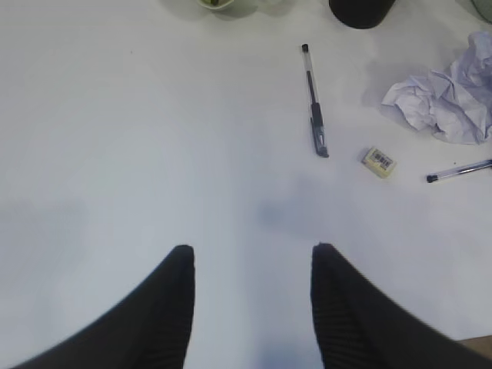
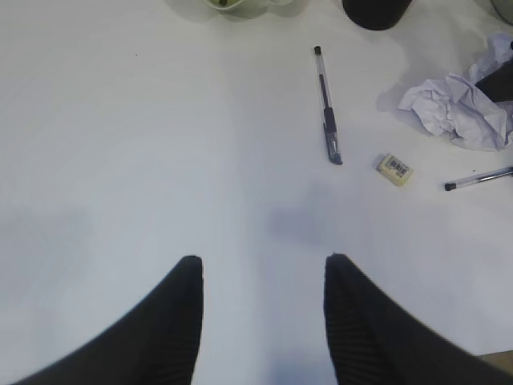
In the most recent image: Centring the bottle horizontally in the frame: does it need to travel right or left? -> left
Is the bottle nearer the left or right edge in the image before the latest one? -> right
